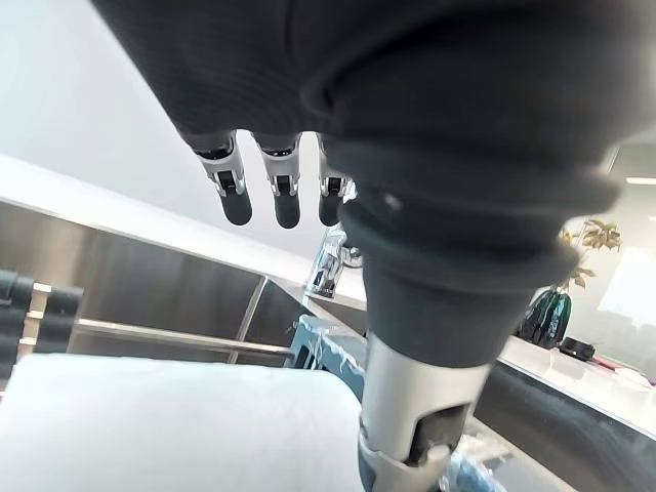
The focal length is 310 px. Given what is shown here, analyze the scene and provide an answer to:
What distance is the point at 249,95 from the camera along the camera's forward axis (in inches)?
2.66

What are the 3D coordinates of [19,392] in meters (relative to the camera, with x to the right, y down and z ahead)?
(-0.120, 0.052, 0.116)

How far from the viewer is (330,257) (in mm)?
508

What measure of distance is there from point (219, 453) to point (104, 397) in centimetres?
5.3

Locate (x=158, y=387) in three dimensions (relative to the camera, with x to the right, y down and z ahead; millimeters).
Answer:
(-80, 59, 140)

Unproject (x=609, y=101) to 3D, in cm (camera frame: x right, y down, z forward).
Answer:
(4.2, -2.4, 4.8)

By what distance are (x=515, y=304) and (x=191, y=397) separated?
5.51 inches

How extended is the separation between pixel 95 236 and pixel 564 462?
23.23 inches

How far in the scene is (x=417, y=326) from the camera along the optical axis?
6.4 centimetres

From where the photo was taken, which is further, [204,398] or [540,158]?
[204,398]

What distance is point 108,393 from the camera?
12.9 centimetres

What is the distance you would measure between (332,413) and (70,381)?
11.5cm

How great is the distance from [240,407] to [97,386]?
5.9 cm

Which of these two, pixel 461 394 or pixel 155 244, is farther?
pixel 155 244

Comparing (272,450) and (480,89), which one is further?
(272,450)

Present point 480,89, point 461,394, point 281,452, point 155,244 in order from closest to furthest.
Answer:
point 480,89
point 461,394
point 281,452
point 155,244

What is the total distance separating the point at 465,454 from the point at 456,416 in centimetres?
9.4

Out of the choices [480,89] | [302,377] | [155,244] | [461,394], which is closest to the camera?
[480,89]

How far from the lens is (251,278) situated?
0.43 m

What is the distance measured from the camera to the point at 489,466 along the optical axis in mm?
150

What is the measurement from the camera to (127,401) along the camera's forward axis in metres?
0.13

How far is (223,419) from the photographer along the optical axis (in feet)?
0.45

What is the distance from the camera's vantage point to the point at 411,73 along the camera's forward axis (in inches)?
1.95
